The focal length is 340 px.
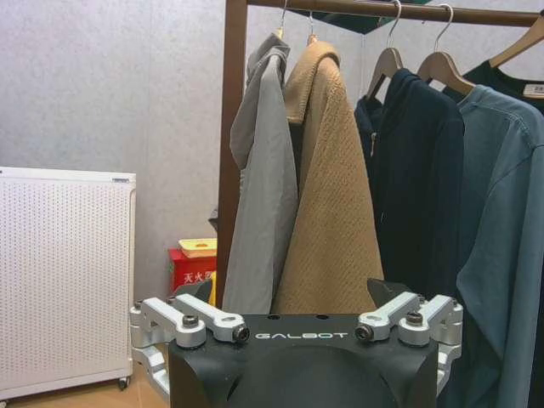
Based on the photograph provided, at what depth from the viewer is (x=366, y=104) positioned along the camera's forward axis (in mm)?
625

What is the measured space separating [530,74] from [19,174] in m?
2.163

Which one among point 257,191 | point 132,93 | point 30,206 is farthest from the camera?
point 132,93

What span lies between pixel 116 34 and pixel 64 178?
2.922 feet

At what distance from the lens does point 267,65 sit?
1.354ft

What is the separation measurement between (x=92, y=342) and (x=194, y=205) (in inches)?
35.67

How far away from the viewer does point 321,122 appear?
417 millimetres

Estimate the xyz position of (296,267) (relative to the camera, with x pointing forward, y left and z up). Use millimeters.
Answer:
(398, -27, -70)

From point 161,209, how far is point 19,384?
3.395 ft

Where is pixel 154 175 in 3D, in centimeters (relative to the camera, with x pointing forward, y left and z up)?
(195.3, 69.5, 19.4)

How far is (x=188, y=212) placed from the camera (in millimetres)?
2065

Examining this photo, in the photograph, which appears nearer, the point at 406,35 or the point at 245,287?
the point at 245,287

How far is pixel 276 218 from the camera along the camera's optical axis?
1.211ft

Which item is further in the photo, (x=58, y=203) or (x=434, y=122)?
(x=58, y=203)

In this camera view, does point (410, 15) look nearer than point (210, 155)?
Yes

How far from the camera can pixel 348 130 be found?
0.399 m

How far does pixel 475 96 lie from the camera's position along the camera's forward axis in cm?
51.8

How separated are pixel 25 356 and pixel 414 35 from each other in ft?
8.507

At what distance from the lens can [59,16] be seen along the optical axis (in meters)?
1.668

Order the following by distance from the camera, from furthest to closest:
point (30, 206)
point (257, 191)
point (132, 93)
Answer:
point (132, 93) > point (30, 206) > point (257, 191)

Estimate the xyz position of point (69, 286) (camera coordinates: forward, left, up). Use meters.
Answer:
(1.490, 0.915, -0.347)

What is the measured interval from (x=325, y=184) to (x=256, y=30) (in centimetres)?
204.6

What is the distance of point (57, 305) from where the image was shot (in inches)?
58.26
